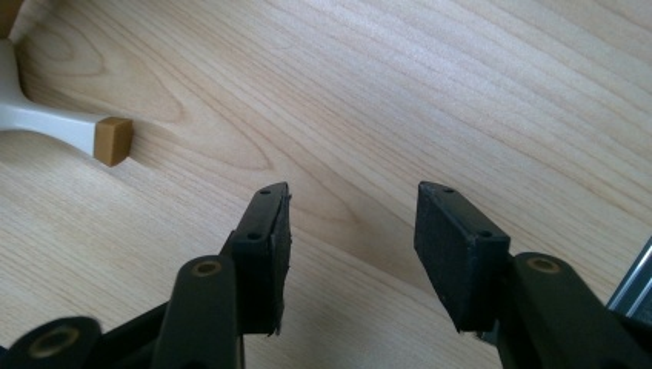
**How far does the bare table @ [462, 93] lie from the point of view of this shot (centimetres)? Reply in plain English.**
The distance between the lens and the bare table @ [462, 93] is 12.9 centimetres.

**From this vantage point, how far off is the spot at [137, 189] (centimetres)? Reply in plain English.**
The camera sees the spot at [137, 189] at a depth of 13.2 centimetres.

**Check: the spot at [495, 163] nearer than 5.4 centimetres to camera? Write 1 for yes and 0 for no.**
0

**What's the distance to the spot at [332, 45] from the camera position (centimetres)? Reply in plain English.**
Seen from the camera, the spot at [332, 45] lies at a depth of 12.9 centimetres.

**Please compute the straight-line distance between the bare table @ [462, 93] and the spot at [495, 163]. Use centimetres. Reply in plain English.**
The distance of the bare table @ [462, 93] from the spot at [495, 163] is about 3.1 centimetres.

**Find the depth of the spot at [435, 97]. Use centimetres. Reply in plain English.**
From the viewpoint of this photo, the spot at [435, 97] is 13.0 centimetres away.

**the depth at the spot at [635, 271] (centimetres)? Reply in plain English.**
Judging by eye, the spot at [635, 271] is 13.0 centimetres from the camera.

**Estimate the distance between the camera and the spot at [22, 162]. Use centimetres. Reply in plain English.**
The spot at [22, 162] is at a depth of 13.3 centimetres.

